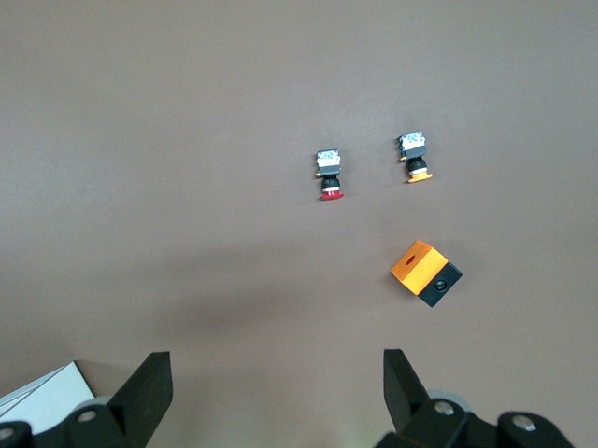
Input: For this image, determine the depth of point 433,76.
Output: 57.7 cm
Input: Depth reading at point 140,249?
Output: 62.1 cm
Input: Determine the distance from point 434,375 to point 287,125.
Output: 51.0 cm
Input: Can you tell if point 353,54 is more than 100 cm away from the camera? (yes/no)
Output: no
